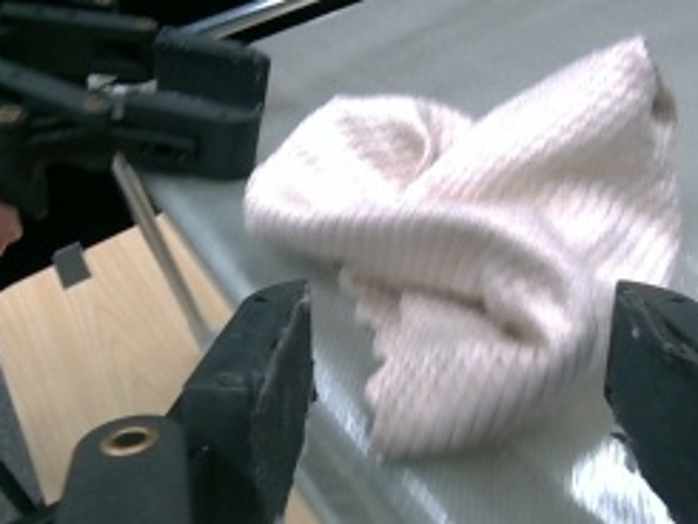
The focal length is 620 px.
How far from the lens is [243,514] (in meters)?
0.07

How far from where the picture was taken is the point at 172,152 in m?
0.20

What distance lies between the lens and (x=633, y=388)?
8.6 cm

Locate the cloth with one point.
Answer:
(488,243)

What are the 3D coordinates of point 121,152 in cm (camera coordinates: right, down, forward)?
(-6.9, -3.3, 19.7)

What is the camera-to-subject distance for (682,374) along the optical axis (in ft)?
0.24

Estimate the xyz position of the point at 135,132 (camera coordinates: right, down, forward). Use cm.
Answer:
(-6.4, -3.9, 19.5)

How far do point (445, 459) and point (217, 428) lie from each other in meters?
0.07

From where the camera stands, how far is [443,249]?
143 millimetres

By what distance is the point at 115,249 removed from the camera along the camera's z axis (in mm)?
505

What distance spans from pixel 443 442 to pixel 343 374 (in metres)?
0.04

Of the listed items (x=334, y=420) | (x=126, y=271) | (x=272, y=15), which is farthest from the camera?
(x=126, y=271)

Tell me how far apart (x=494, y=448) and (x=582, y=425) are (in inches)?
0.82

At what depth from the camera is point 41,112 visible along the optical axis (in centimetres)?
18.5

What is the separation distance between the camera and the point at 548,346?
0.11 m

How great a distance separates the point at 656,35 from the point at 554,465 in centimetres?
23.6

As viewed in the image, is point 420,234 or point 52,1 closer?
point 420,234

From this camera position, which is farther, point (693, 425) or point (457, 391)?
point (457, 391)
